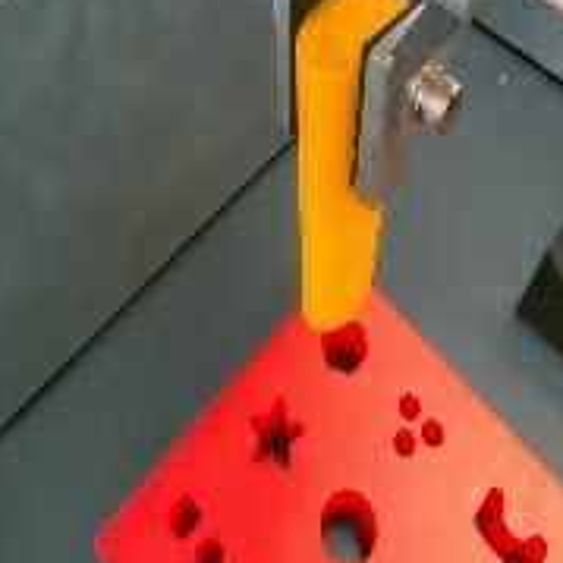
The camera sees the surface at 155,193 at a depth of 44.1 centimeters.
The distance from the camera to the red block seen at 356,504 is 33.5 centimeters.
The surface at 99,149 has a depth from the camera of 41.4 centimeters.
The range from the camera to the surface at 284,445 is 37.4 centimeters.
